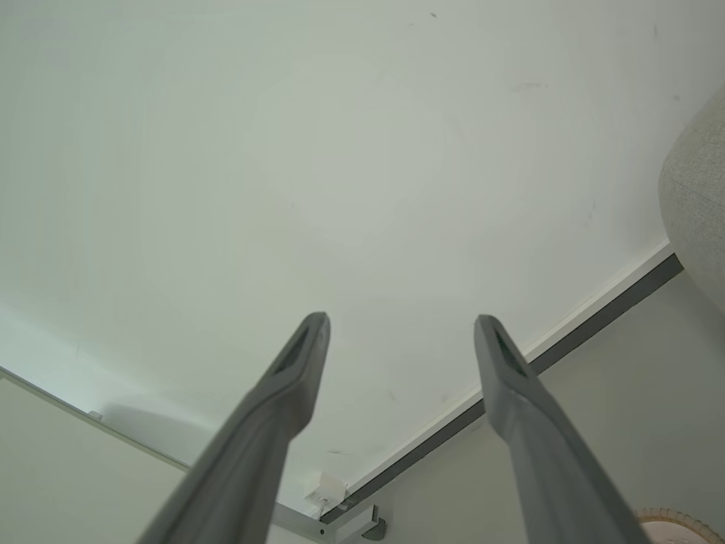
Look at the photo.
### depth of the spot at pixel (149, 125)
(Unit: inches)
Estimated at 25.3 inches.

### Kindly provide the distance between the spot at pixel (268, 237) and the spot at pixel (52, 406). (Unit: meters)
The distance is about 0.609 meters.

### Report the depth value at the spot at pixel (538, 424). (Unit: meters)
Its depth is about 0.067 meters.

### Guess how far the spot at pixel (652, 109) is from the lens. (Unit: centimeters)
Estimated at 50.1 centimeters.

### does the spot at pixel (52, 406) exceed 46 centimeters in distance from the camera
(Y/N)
Y.

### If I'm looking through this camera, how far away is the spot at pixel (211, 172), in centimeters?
Its depth is about 66.5 centimeters.

